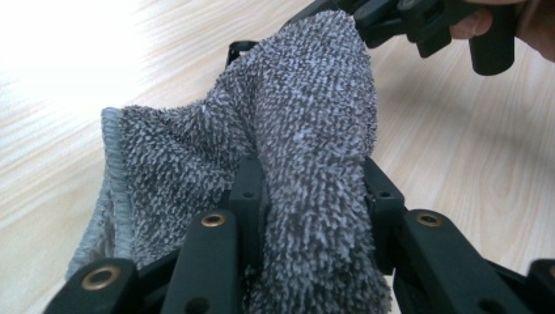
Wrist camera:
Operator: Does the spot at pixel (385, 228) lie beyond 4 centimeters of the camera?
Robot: Yes.
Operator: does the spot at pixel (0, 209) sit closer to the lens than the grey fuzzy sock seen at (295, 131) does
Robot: No.
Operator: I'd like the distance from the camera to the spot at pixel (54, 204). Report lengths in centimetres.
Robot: 13.3
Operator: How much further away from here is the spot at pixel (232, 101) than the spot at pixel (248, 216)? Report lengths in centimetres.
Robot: 2.8
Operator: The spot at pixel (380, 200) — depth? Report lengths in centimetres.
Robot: 6.8
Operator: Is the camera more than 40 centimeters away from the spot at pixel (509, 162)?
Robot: No.
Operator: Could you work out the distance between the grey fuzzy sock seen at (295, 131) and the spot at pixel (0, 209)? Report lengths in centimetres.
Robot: 14.4
